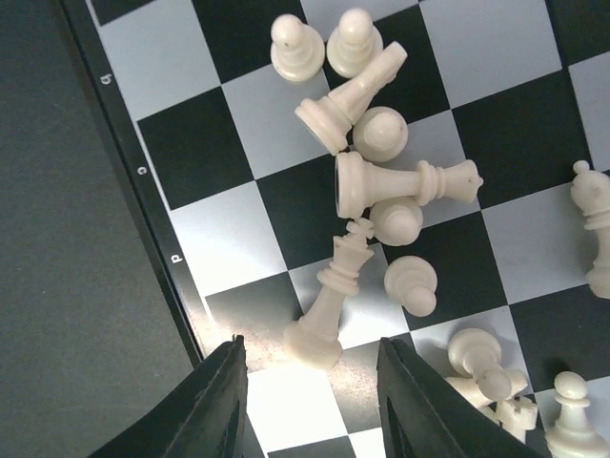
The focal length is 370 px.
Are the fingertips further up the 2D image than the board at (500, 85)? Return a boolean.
False
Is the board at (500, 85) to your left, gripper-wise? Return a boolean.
False
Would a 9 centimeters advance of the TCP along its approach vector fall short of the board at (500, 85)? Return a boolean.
False
